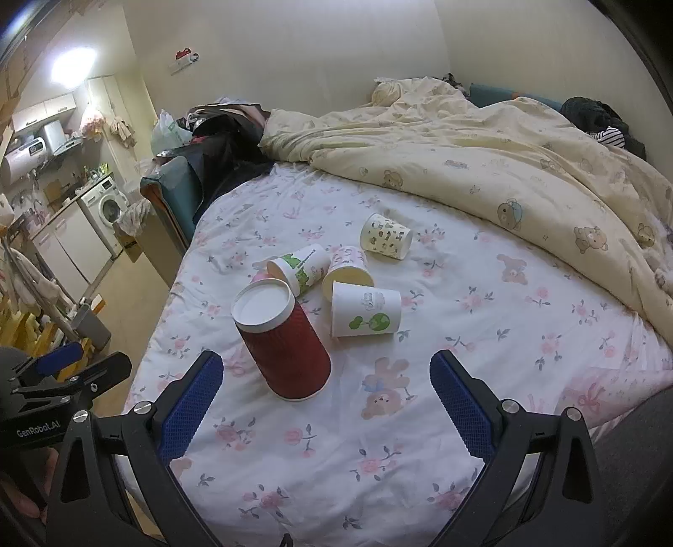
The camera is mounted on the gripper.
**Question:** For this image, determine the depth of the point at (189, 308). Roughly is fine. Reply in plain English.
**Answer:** Maybe 42 cm.

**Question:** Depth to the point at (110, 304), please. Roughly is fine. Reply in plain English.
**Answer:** 147 cm.

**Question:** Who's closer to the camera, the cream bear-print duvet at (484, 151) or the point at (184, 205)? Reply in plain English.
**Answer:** The closer one is the cream bear-print duvet at (484, 151).

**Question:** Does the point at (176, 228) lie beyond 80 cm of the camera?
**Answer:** no

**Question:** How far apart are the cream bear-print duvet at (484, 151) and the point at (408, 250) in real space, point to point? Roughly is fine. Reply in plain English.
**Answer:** ~39 cm

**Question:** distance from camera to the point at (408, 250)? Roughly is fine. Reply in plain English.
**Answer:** I'd estimate 42 cm.

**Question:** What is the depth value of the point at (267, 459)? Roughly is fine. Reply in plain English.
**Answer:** 22 cm, roughly.

